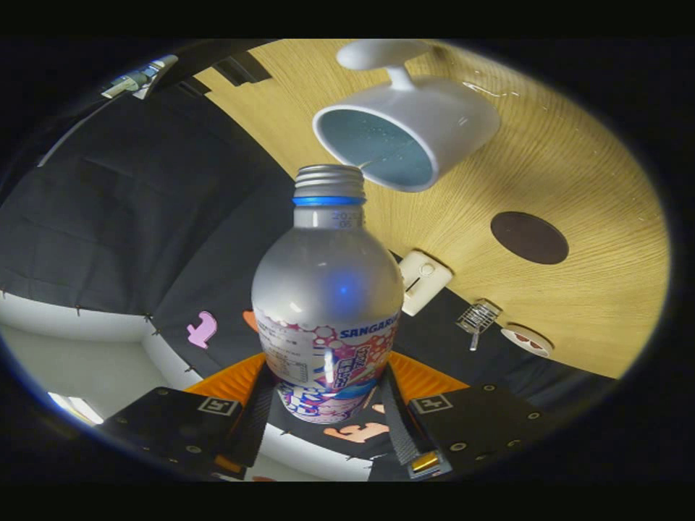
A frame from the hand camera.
**Question:** Which is closer: the point at column 441, row 217, the point at column 485, row 207? Answer in a sentence.
**Answer:** It looks like the point at column 485, row 207 is nearer.

**Question:** Find the depth of the point at column 220, row 383. Tell me briefly.
**Answer:** Looks like 8.2 cm.

**Question:** I want the depth gap: how far behind the point at column 344, row 264 is the point at column 378, row 197? Tell me briefly.
**Answer:** 26.0 cm more distance.

